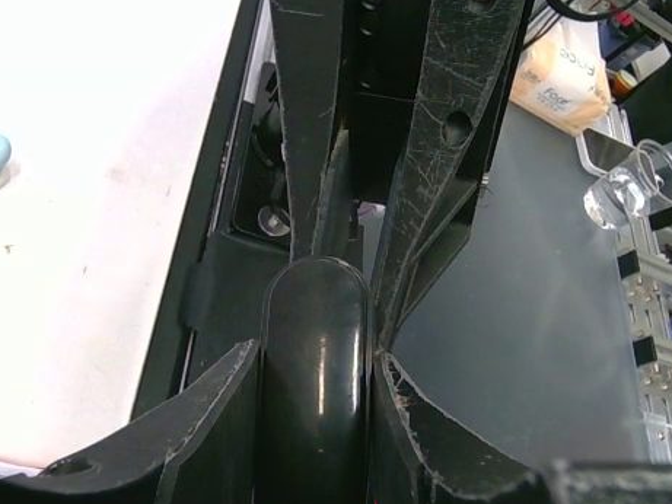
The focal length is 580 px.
(1) which is nearer, the point at (215, 465) or the point at (133, 203)
a) the point at (133, 203)
b) the point at (215, 465)
Solution: b) the point at (215, 465)
(2) Figure out whether the point at (327, 334) or the point at (168, 280) is nearer the camera.
a) the point at (168, 280)
b) the point at (327, 334)
Solution: b) the point at (327, 334)
(3) am i right that the point at (430, 238) is further from camera than the point at (147, 463)
a) No
b) Yes
Solution: b) Yes
(4) Checking: how far is the point at (589, 118) from my camera right now?
a) 45.5 cm
b) 129.8 cm
c) 76.9 cm
Solution: c) 76.9 cm
(5) The point at (215, 465) from the point at (327, 334), distance?
a) 10.4 cm
b) 6.5 cm
Solution: b) 6.5 cm
